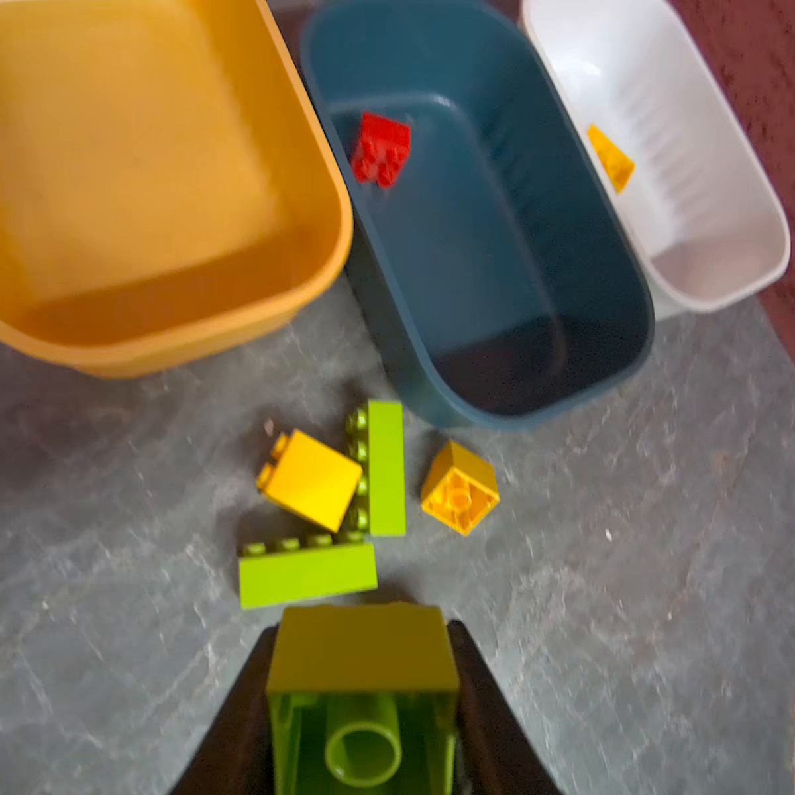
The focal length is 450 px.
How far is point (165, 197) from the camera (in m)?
0.26
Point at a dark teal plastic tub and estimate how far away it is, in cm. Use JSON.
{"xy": [523, 421], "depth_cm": 21.9}
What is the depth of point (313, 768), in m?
0.08
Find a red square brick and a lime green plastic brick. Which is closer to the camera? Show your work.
Red square brick: pixel (379, 146), depth ~ 27.5 cm
Lime green plastic brick: pixel (362, 715), depth ~ 7.2 cm
Depths: 7.2 < 27.5
Answer: lime green plastic brick
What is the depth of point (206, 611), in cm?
21.8
